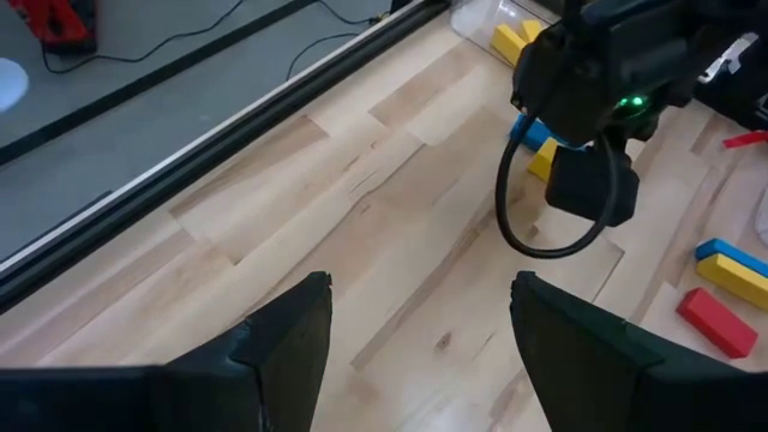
Operator: How far does the hand have to reach forward to get level with the yellow block at column 721, row 270?
A. 0.238 m
B. 0.162 m
C. 0.111 m
D. 0.350 m
Robot: A
Operator: Would the blue block at column 715, row 246 remain out ahead of the end effector after it moves 0.4 m forward?
A. No
B. Yes
Robot: A
Operator: Sideways move to line up with the small solid red rectangular block at column 705, row 312, please.
A. left: 0.285 m
B. right: 0.285 m
Robot: B
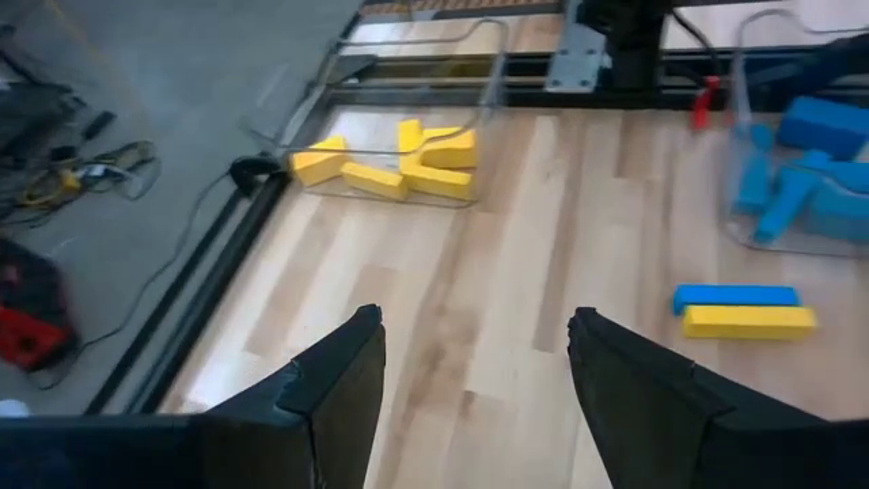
Operator: How far does the hand have to reach forward to get level with the small rectangular blue block at column 695, row 294?
A. 0.031 m
B. 0.194 m
C. 0.105 m
D. 0.057 m
Robot: B
Operator: Would the yellow block at column 713, row 321 remain out ahead of the end effector after it moves 0.4 m forward?
A. Yes
B. No
Robot: B
Operator: Sideways move to line up with the yellow block at column 713, row 321, please.
A. right: 0.183 m
B. left: 0.183 m
Robot: A
